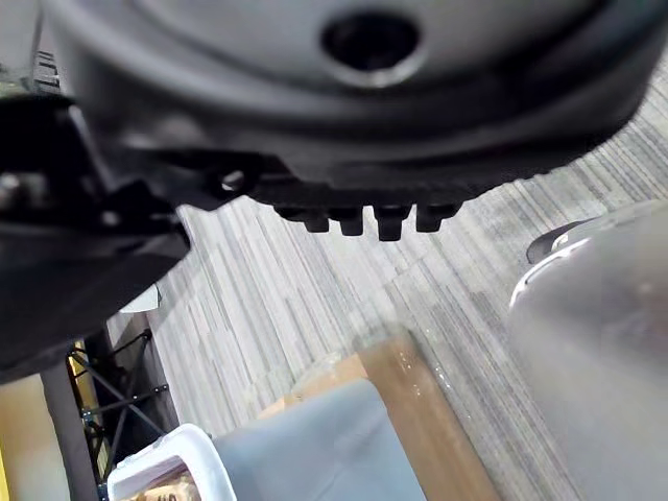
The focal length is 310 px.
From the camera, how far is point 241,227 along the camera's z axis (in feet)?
3.842

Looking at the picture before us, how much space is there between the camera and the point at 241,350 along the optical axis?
132.8cm

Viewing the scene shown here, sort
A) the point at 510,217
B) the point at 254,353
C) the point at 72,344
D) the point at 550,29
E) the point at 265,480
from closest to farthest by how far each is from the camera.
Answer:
the point at 550,29 < the point at 72,344 < the point at 265,480 < the point at 510,217 < the point at 254,353

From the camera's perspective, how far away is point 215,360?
58.81 inches

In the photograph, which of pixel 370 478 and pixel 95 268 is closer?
pixel 95 268

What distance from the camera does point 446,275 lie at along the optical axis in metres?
0.710

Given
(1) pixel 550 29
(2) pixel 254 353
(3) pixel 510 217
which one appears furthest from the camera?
(2) pixel 254 353

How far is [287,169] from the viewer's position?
67 millimetres

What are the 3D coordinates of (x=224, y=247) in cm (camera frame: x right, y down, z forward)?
(-46.6, -3.1, 127.2)

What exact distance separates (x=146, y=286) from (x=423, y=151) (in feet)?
0.226

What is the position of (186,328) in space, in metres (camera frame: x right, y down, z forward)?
(-0.801, 0.378, 1.641)

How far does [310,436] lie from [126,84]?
1.636 ft

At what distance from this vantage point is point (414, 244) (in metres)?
0.744

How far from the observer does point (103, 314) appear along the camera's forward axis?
0.075 metres

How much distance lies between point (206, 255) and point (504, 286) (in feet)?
3.874

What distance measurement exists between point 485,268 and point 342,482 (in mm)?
468

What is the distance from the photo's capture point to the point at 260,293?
1.171 metres

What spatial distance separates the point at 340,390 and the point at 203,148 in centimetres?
55.3

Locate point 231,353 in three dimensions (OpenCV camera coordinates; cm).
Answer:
(-47.9, 42.9, 138.4)

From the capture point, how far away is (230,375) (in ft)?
4.685

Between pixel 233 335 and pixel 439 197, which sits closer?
pixel 439 197

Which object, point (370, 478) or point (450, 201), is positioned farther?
point (370, 478)

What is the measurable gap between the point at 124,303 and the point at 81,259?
0.018m
